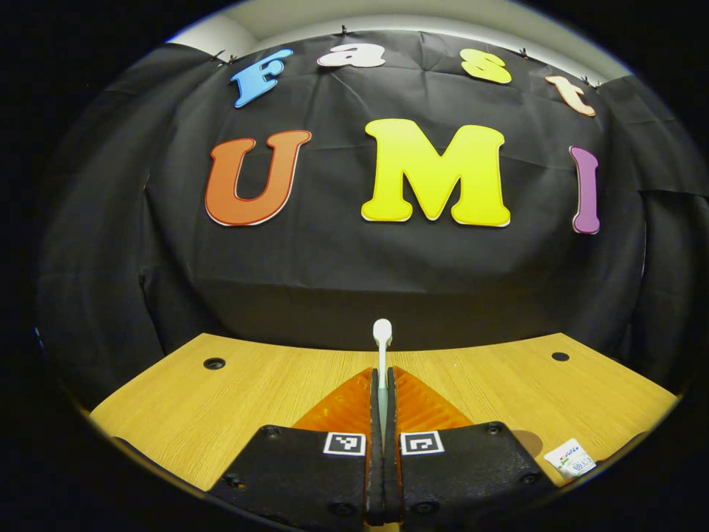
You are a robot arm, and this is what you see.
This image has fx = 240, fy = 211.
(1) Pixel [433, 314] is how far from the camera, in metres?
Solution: About 0.482 m.
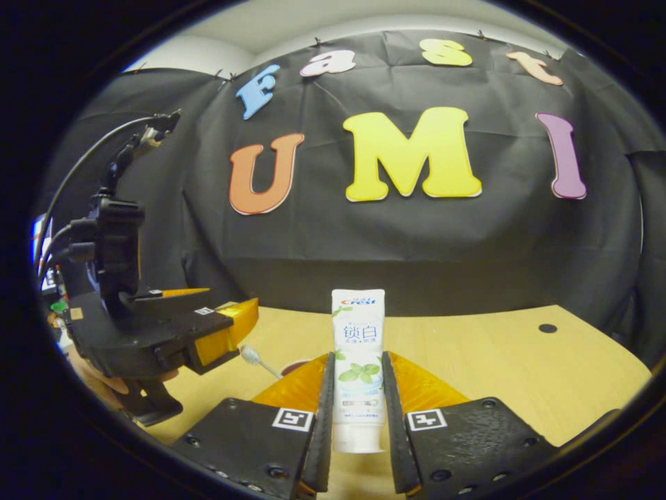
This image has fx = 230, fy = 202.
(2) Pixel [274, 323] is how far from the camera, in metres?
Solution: About 0.592 m.
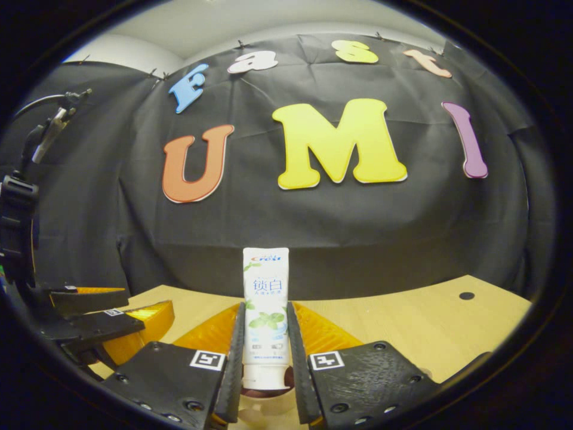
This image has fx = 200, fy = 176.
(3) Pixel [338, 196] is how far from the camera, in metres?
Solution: About 0.481 m.
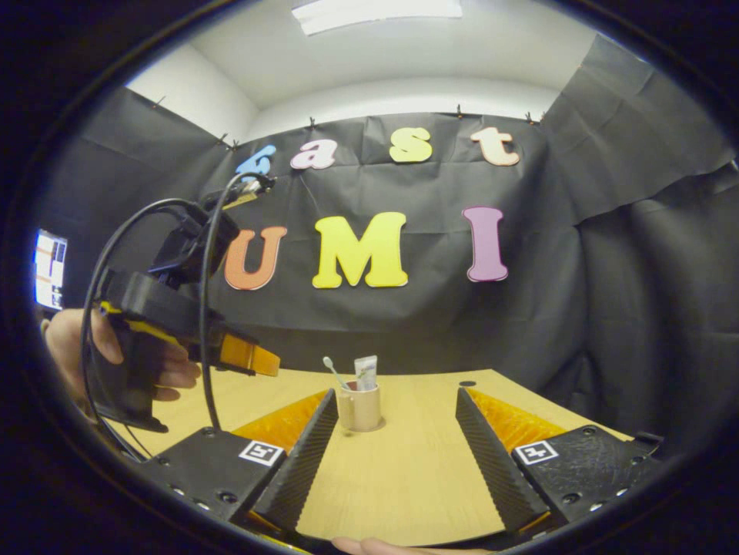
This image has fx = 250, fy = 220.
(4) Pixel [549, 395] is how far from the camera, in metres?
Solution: About 0.658 m.
